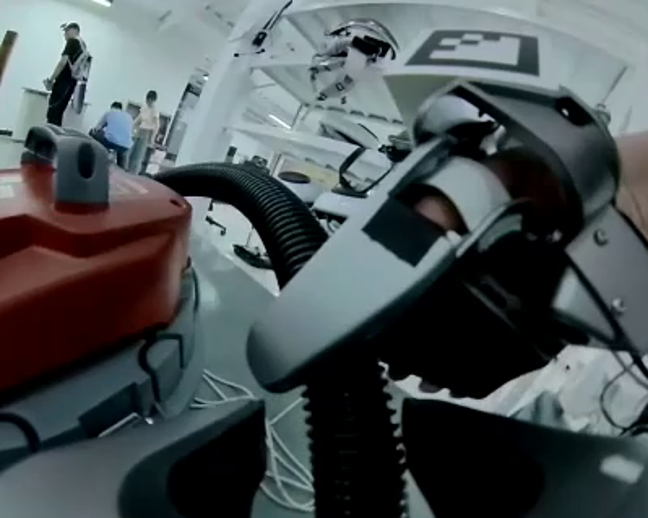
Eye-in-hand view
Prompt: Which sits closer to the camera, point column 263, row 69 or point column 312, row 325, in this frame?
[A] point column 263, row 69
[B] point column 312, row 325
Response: [B] point column 312, row 325

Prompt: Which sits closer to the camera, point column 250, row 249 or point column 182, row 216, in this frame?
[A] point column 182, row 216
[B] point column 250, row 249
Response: [A] point column 182, row 216

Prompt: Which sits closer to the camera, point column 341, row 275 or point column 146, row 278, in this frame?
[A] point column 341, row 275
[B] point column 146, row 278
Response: [A] point column 341, row 275

